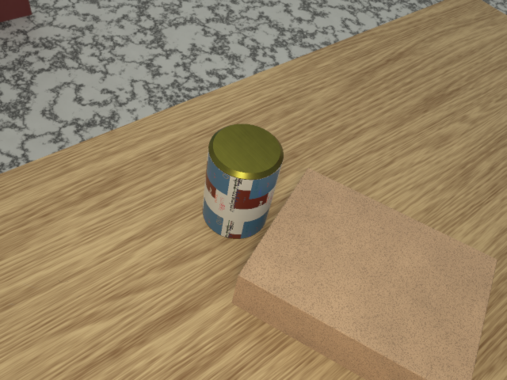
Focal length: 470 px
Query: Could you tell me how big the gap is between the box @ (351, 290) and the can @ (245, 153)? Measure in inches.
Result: 0.6
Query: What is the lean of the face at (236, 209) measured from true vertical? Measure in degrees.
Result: 0
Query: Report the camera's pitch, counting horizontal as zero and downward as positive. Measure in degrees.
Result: 50
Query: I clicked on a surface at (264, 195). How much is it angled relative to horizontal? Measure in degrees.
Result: 90
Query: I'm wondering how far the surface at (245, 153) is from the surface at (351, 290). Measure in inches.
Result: 6.3
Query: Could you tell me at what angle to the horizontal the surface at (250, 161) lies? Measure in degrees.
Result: 0
